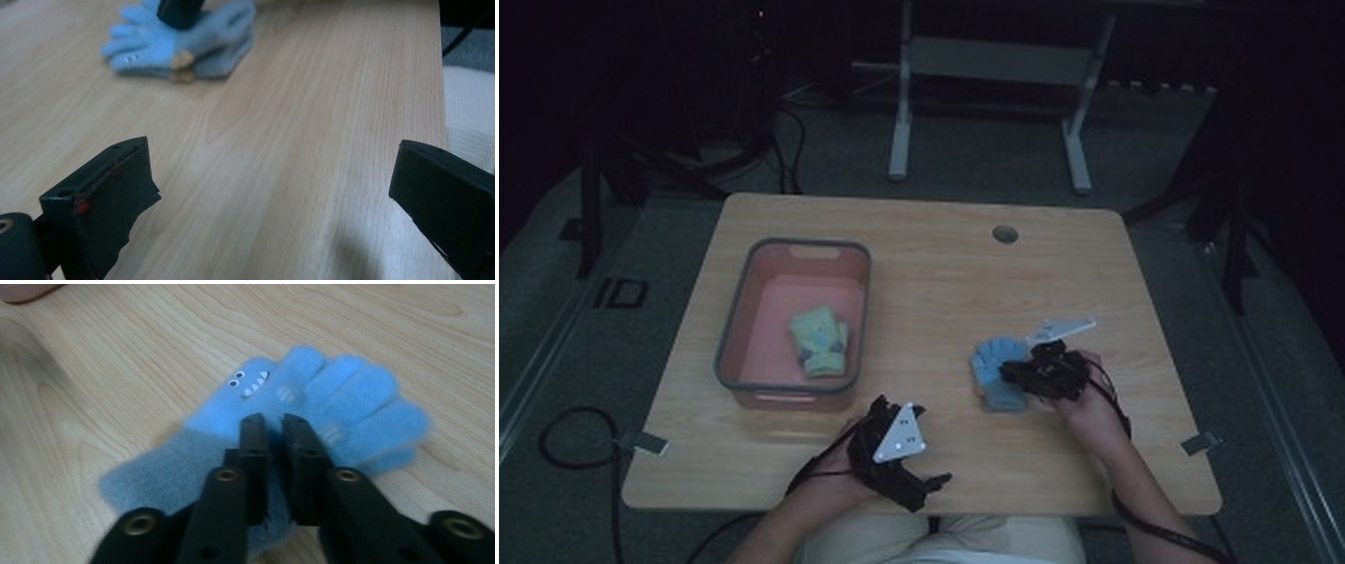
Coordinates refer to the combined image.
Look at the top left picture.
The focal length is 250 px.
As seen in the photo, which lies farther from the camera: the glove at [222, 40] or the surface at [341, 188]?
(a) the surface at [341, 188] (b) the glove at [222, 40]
b
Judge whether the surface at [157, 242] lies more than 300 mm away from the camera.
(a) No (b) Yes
a
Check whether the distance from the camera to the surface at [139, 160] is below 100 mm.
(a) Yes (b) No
a
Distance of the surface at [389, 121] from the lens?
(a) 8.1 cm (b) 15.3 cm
b
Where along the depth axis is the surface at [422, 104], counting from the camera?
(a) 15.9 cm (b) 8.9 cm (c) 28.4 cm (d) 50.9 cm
a
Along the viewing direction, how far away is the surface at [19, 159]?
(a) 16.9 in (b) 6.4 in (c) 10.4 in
b
